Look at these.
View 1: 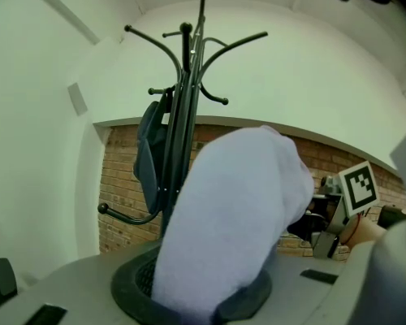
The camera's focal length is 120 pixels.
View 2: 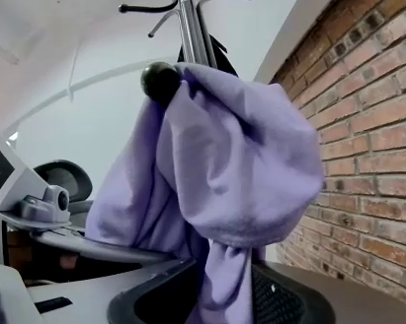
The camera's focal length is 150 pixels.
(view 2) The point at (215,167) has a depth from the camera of 9cm.
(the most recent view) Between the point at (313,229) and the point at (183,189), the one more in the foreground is the point at (183,189).
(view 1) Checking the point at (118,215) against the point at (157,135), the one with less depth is the point at (118,215).
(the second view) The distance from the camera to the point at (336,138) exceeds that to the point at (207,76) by 29cm.
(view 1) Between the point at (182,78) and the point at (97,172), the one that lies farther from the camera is the point at (97,172).
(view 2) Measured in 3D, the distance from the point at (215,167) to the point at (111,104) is 148cm.
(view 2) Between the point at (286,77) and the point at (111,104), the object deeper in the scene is the point at (111,104).
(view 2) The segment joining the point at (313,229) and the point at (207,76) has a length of 71cm.
